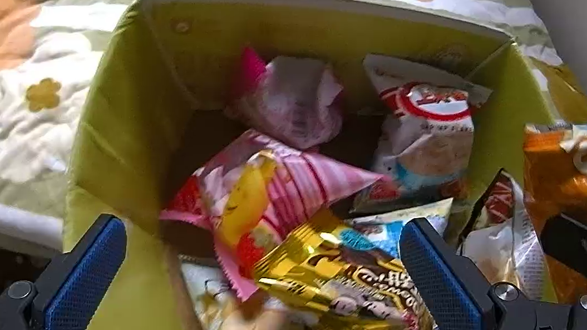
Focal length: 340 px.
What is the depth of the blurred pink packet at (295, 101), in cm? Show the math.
Real size ≈ 7.8 cm
Edge pixels: (237, 86), (341, 113)
Apparent size = sqrt((341 - 237)^2 + (113 - 86)^2) = 107 px
Depth = focal length * real size / apparent size = 340 * 7.8 / 107 = 24.8 cm
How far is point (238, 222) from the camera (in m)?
0.20
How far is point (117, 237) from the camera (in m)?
0.10
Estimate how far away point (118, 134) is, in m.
0.19
